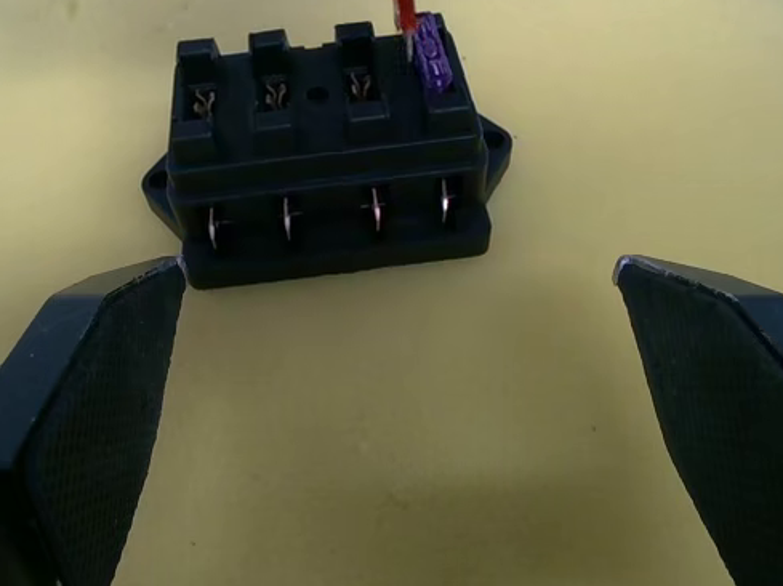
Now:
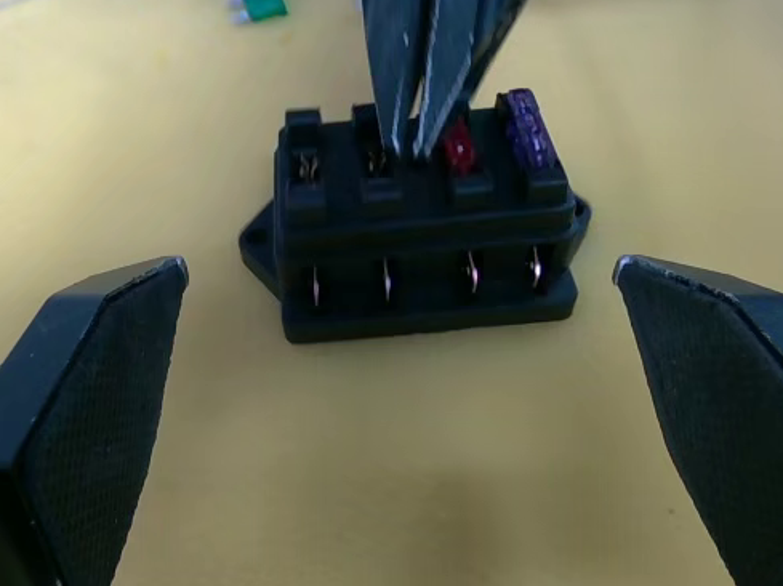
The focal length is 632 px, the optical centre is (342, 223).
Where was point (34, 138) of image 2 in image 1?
out of view
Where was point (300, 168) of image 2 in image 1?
[194, 104]
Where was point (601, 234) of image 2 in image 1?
[521, 172]
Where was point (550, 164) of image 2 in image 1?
[454, 89]
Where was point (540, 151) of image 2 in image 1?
[440, 76]
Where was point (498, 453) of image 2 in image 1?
[409, 393]
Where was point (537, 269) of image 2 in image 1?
[444, 203]
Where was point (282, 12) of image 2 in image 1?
out of view
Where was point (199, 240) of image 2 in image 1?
[105, 191]
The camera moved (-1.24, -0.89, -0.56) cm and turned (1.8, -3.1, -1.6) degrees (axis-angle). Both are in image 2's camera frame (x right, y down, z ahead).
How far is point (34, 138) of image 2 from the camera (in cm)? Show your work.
Match in image 1: out of view, so can't triangulate
Depth: about 18.4 cm
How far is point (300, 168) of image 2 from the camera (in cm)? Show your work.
Match in image 1: (194, 104)
Lens distortion: small
Without the rotation = (194, 104) rotated by (-1.8, 3.1, 1.6) degrees = (233, 122)
Parallax in x = 233 - 300 = -67 px
Pixels from centre = 233 - 342 = -109 px
Depth = (focal length * move right - pixels from centre * move ahead) / parallax = (632 * (-1.24) - (-109) * (-0.56)) / (-67) = (-783.68 - 61.04) / (-67) = -844.72 / (-67) = 12.6 cm
